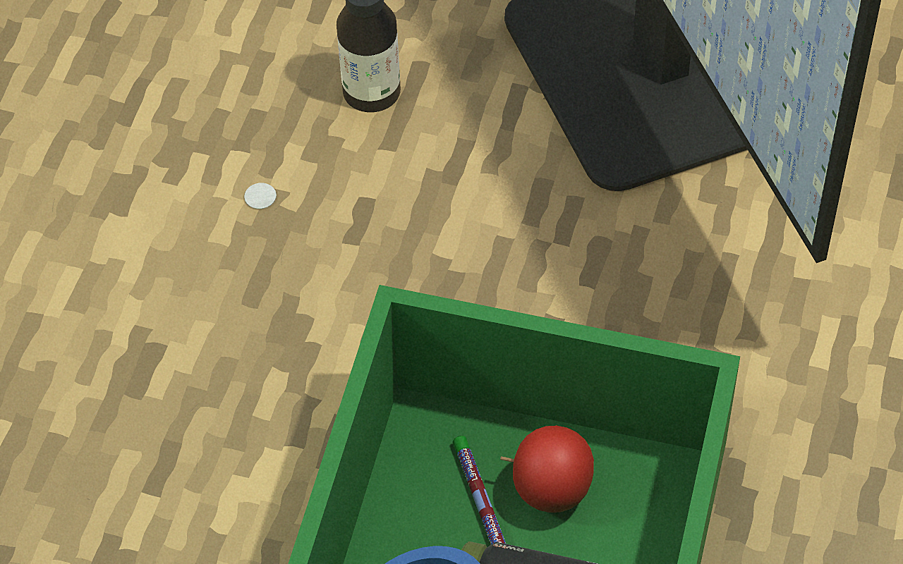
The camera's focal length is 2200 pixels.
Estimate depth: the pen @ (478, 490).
1.59 m.
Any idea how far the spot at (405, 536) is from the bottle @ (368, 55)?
0.40 m.
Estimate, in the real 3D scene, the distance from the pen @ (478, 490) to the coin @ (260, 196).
0.33 m.
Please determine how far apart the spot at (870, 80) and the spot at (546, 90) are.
0.27 m.
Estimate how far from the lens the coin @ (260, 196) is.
1.76 m.
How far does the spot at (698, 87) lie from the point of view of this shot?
1.80 m.
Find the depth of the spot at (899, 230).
1.73 m.
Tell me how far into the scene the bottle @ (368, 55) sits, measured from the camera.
1.75 m.
